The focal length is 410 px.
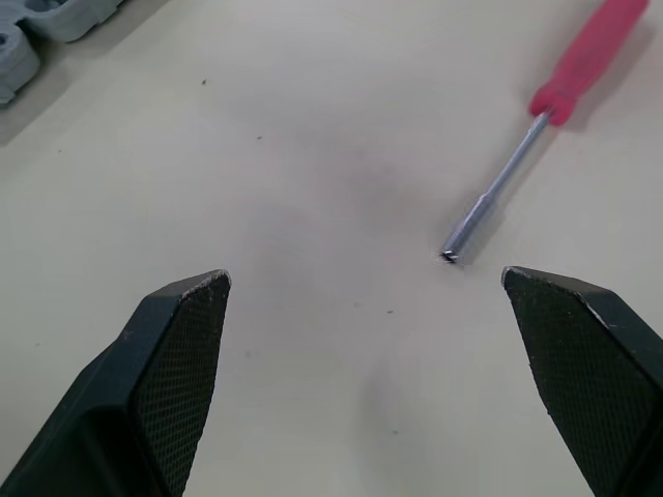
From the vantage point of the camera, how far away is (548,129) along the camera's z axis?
17.6cm

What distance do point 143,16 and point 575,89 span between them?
0.745 feet

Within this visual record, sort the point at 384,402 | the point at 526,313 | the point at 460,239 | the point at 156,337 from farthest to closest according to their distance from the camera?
the point at 460,239 > the point at 384,402 > the point at 526,313 > the point at 156,337

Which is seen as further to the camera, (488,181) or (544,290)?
(488,181)

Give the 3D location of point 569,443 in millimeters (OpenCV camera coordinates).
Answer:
(46, 37, 76)

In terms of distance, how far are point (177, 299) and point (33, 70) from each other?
216 mm

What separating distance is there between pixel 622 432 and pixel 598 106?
0.553ft

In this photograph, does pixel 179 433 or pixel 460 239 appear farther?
pixel 460 239

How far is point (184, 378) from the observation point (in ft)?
0.234

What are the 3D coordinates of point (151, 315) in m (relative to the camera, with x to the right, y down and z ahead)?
(-0.030, 0.011, 0.068)

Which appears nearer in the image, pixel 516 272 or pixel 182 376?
pixel 182 376

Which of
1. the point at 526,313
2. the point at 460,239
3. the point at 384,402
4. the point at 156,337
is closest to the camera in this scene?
the point at 156,337

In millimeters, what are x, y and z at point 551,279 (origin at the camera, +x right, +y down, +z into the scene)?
(46, 6, 84)

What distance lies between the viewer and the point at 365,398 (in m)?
0.133

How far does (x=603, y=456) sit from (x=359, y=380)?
0.079 metres

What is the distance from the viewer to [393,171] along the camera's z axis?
17.3cm

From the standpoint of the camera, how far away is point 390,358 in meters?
0.139

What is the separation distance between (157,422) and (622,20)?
0.235 metres

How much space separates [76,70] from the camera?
21.4cm

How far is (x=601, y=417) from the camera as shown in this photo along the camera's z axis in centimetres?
6.7

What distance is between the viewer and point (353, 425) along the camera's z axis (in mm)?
129

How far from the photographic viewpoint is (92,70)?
213mm

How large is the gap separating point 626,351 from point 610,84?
0.577 feet
